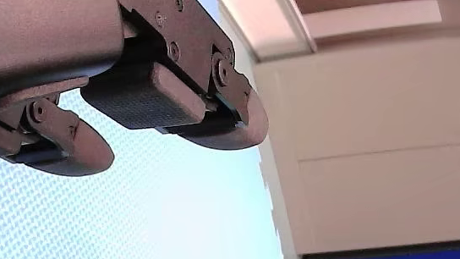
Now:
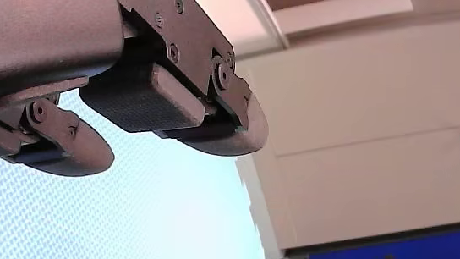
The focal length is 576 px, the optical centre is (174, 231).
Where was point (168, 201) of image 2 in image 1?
[188, 201]
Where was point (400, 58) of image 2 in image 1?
[427, 70]
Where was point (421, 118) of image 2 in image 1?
[445, 130]
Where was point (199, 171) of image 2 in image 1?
[221, 171]
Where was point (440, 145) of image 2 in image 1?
out of view
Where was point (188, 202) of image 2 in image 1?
[208, 203]
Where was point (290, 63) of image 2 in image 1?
[318, 67]
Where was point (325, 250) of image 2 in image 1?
[342, 258]
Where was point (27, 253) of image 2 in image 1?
[32, 249]
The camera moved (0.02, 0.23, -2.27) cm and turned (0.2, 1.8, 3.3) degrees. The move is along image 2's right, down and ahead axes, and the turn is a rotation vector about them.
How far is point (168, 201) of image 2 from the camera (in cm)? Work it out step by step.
Match in image 1: (188, 201)
Lens distortion: small
Corrected for the turn = (188, 201) rotated by (-0.2, -1.8, -3.3) degrees = (168, 203)
Disparity in y = 203 − 201 = 2 px, too small to triangulate
Depth ≈ 44.6 cm
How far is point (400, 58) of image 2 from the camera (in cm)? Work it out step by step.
Match in image 1: (427, 70)
Lens distortion: too large to triangulate
Depth ≈ 210.4 cm
